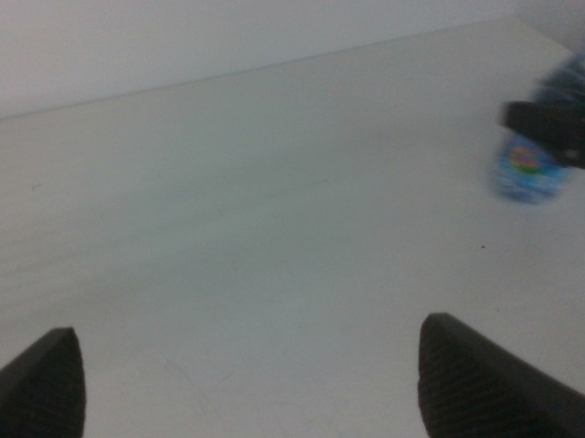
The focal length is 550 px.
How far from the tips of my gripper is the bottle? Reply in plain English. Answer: The gap is 44.7 cm.
